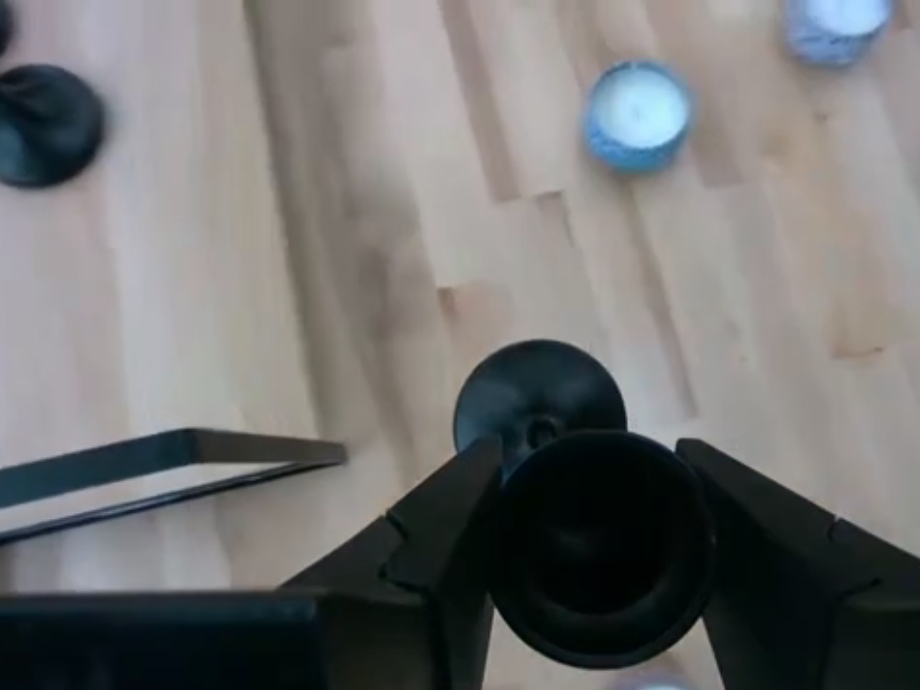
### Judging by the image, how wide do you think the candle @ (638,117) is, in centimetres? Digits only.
6.0

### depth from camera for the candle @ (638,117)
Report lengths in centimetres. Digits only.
36.7

